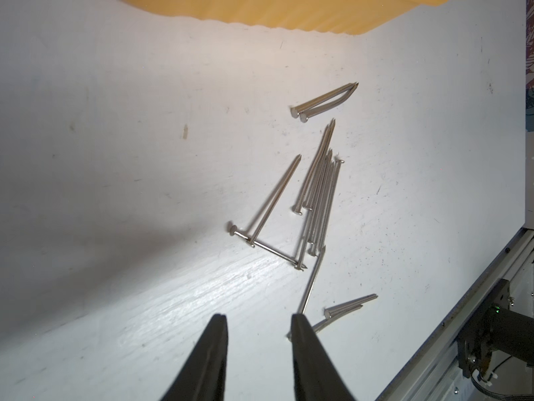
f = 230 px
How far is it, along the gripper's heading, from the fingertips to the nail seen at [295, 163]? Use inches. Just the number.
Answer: 3.9
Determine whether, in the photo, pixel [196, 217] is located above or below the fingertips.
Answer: above
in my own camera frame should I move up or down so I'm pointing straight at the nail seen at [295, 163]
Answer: up
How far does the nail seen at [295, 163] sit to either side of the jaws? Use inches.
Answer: 1.0 right
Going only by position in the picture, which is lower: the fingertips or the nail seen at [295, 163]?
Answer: the fingertips
